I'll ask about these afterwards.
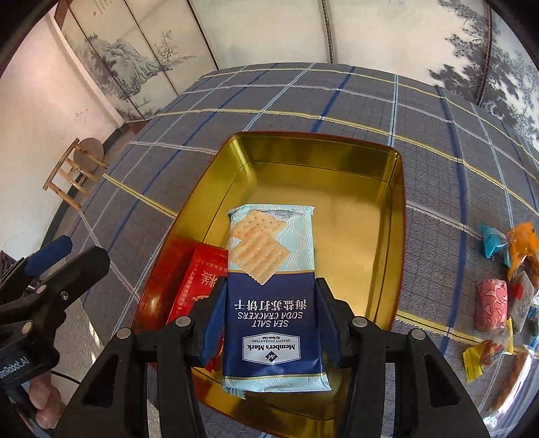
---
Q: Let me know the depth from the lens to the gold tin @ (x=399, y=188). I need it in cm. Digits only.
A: 14.5
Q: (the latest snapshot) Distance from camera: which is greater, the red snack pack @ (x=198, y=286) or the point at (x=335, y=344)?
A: red snack pack @ (x=198, y=286)
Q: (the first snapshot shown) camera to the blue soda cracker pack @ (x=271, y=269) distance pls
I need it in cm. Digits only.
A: 11.6
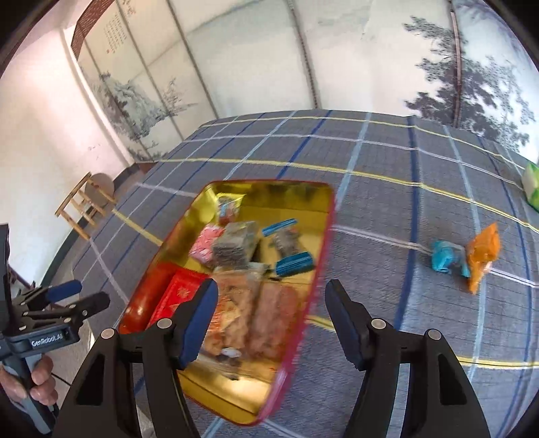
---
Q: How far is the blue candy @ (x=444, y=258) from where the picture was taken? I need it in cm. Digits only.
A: 14.7
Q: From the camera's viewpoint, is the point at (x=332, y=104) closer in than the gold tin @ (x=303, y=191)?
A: Nope.
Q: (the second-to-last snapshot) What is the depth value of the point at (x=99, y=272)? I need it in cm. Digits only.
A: 8.5
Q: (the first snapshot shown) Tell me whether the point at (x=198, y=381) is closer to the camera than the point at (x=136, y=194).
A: Yep.
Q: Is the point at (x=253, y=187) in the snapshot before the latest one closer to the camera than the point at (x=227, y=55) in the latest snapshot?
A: Yep.
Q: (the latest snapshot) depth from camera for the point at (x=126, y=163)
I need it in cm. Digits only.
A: 248.8
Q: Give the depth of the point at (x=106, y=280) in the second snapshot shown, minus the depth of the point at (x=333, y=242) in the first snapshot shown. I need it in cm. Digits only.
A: 10.8
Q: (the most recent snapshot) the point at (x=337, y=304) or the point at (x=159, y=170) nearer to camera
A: point at (x=337, y=304)
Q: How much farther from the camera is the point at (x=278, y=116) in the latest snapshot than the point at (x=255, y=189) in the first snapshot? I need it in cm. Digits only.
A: 29.5
